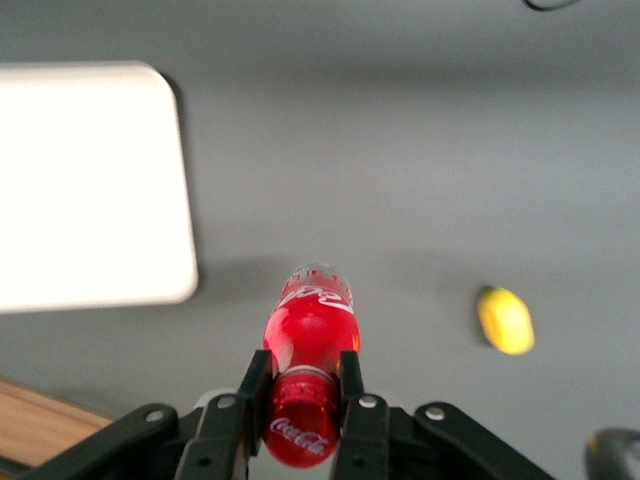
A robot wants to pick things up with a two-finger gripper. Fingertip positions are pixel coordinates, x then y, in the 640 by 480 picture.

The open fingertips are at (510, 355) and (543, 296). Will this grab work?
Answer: No

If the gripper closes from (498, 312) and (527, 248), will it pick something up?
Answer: No

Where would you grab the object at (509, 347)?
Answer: [[487, 347], [517, 287]]

